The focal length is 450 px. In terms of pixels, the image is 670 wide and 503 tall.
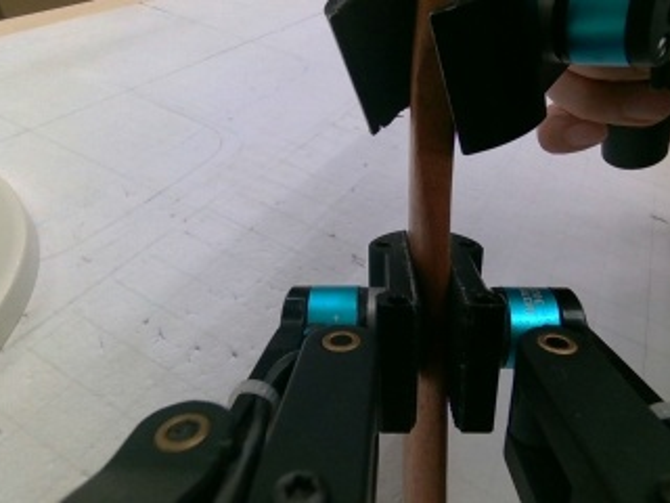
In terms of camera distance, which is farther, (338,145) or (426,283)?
(338,145)

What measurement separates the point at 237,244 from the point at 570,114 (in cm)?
15.5

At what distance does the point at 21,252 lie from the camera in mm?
195

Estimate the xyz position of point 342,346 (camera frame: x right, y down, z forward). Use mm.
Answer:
(1, 15, 71)

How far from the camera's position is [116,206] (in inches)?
9.23

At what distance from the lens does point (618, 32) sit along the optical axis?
63 millimetres

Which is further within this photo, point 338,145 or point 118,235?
point 338,145

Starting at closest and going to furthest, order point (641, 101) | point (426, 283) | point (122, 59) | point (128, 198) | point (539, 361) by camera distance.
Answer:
point (539, 361)
point (426, 283)
point (641, 101)
point (128, 198)
point (122, 59)

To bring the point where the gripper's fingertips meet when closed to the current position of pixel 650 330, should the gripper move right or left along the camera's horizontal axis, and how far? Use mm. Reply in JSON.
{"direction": "right", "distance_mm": 129}

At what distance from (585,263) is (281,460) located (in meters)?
0.231

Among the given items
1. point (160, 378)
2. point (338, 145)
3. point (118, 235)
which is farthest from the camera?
point (338, 145)

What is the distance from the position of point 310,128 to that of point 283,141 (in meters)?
0.025

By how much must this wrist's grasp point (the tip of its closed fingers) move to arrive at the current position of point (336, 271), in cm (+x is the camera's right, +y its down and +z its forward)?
(-2.0, 0.3, 10.3)

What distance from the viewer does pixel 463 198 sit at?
0.264m

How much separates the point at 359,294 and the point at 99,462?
0.116 metres

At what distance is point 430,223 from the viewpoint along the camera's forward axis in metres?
0.082

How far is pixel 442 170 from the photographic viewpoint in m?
0.078

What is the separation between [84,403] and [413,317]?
135 millimetres

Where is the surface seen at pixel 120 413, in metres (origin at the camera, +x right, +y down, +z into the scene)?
(-0.072, 0.055, 0.159)

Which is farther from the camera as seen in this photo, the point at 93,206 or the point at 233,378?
the point at 93,206

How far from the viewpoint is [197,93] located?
0.328m

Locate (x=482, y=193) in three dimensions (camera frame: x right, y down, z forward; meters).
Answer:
(0.090, -0.035, 0.269)

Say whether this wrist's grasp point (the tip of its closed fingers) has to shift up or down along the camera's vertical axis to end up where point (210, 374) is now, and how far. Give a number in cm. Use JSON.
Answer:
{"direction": "down", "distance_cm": 3.9}

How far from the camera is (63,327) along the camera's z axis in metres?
0.182

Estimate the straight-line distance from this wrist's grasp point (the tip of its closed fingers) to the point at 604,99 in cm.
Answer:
9.7

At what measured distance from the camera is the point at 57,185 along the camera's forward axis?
0.243 metres

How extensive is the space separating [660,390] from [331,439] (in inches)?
7.47
